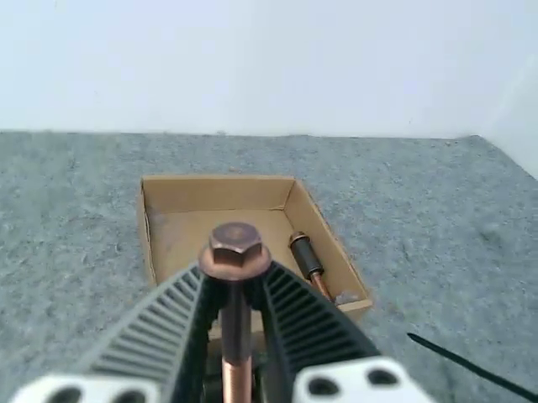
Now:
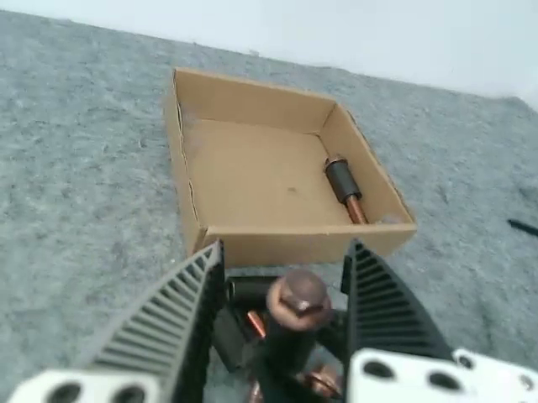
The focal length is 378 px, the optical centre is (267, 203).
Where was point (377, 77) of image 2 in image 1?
[340, 137]
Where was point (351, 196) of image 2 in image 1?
[314, 272]
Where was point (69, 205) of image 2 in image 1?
[53, 324]
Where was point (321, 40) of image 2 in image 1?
[282, 114]
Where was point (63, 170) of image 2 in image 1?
[47, 289]
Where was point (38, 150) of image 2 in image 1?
[23, 272]
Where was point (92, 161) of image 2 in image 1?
[72, 275]
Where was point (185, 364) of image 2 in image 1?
on the gripper
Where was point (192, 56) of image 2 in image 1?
[164, 147]
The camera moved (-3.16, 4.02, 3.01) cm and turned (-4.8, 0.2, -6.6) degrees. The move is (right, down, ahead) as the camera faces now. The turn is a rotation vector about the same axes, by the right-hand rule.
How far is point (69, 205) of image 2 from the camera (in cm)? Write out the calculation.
In image 1: (53, 324)
Lens distortion: small
Without the rotation = (53, 324) rotated by (4.8, -0.2, 6.6) degrees = (45, 265)
Disparity in y = 265 - 205 = 60 px
Pixels from centre = 265 - 203 = 62 px
Depth = (focal length × move down - pixels from centre × move ahead) / disparity = (378 × 4.02 - 62 × 3.01) / 60 = (1519.56 - 186.62) / 60 = 1332.94 / 60 = 22.2 cm
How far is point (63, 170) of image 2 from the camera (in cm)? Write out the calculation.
In image 1: (47, 289)
Lens distortion: small
Without the rotation = (47, 289) rotated by (4.8, -0.2, 6.6) degrees = (41, 231)
Disparity in y = 231 - 170 = 61 px
Pixels from centre = 231 - 203 = 28 px
Depth = (focal length × move down - pixels from centre × move ahead) / disparity = (378 × 4.02 - 28 × 3.01) / 61 = (1519.56 - 84.28) / 61 = 1435.28 / 61 = 23.5 cm
